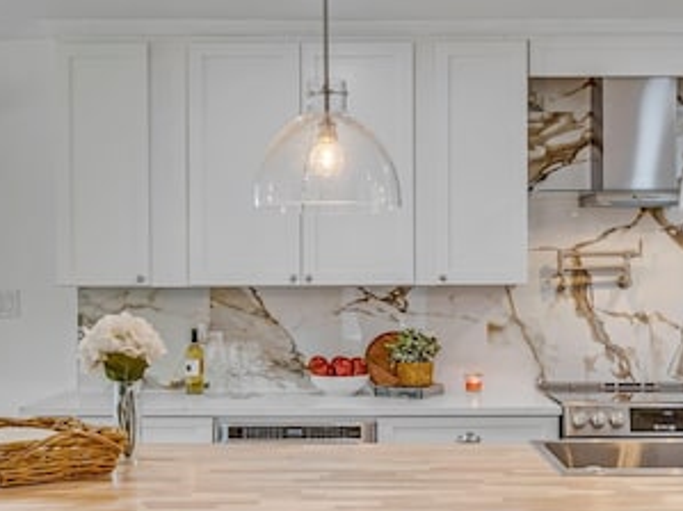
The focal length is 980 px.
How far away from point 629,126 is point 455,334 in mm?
1174

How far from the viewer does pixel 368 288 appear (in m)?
4.42

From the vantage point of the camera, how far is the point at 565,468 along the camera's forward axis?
237 cm

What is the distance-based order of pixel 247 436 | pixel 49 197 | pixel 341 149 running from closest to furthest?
pixel 341 149, pixel 247 436, pixel 49 197

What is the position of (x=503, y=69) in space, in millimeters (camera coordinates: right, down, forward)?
(678, -774, 4106)

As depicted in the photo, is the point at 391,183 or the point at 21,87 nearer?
the point at 391,183

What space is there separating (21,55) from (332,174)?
2614mm

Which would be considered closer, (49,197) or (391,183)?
(391,183)

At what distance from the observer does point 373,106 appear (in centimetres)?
411

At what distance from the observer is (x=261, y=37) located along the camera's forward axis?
415 cm

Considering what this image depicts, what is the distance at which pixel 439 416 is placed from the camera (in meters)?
3.76

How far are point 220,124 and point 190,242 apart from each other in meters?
0.51

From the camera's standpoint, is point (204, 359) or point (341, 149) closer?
point (341, 149)

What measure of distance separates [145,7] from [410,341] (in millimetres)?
1722

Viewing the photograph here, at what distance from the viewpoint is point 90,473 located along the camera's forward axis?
2.32 meters

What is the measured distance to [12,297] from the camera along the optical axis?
14.7ft

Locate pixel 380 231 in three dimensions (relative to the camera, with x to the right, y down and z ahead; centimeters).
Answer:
(16, -10, 412)

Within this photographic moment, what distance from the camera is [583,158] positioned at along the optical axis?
4409 mm

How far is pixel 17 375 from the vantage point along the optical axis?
4.46m

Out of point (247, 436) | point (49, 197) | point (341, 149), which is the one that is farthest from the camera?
point (49, 197)

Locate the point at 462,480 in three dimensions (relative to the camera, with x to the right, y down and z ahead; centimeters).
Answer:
(28, 53, 226)

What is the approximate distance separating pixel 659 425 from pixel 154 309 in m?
2.24

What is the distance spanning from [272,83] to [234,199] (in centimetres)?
51
